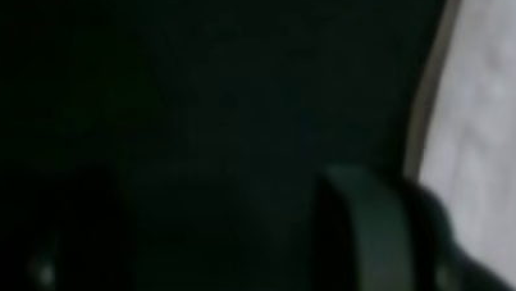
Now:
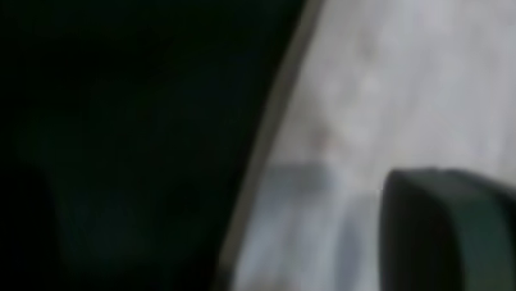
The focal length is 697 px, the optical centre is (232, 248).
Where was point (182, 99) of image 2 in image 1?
[337, 110]
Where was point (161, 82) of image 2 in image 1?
[320, 96]
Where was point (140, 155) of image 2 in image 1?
[303, 158]
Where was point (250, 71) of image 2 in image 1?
[393, 84]
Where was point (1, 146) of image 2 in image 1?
[190, 153]
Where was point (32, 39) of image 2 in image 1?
[215, 64]
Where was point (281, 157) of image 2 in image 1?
[422, 157]
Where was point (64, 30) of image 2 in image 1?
[240, 56]
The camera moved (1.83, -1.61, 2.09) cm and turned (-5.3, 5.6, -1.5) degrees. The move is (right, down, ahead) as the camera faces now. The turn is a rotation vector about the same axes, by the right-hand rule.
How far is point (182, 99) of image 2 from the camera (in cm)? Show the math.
Same point in image 1: (337, 110)
Lens distortion: small
Corrected for the turn = (337, 110) rotated by (5.3, -5.6, 1.5) degrees = (274, 45)
Parallax in x = 274 − 182 = 92 px
Pixels from centre = 274 − 232 = 42 px
Depth = (focal length × move right − pixels from centre × move ahead) / parallax = (697 × 1.83 − 42 × 2.09) / 92 = (1275.51 − 87.78) / 92 = 1187.73 / 92 = 12.9 cm
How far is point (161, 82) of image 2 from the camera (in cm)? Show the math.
Same point in image 1: (320, 96)
Lens distortion: small
Corrected for the turn = (320, 96) rotated by (5.3, -5.6, 1.5) degrees = (258, 30)
Parallax in x = 258 − 161 = 97 px
Pixels from centre = 258 − 232 = 26 px
Depth = (focal length × move right − pixels from centre × move ahead) / parallax = (697 × 1.83 − 26 × 2.09) / 97 = (1275.51 − 54.34) / 97 = 1221.17 / 97 = 12.6 cm
